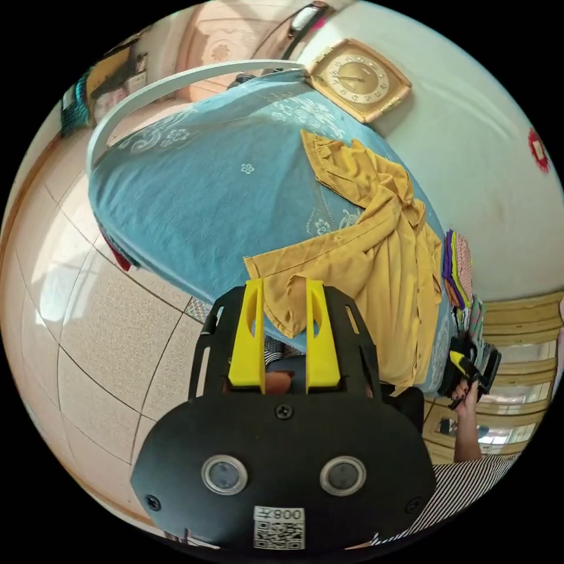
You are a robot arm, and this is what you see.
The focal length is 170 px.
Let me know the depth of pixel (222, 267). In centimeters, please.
~20.6 centimeters
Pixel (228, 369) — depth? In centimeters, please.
~6.4 centimeters
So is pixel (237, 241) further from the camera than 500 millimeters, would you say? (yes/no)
no
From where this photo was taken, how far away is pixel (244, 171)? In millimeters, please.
~226 millimeters
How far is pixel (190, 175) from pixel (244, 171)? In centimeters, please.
~8.7 centimeters
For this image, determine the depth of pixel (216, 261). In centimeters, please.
~20.2 centimeters
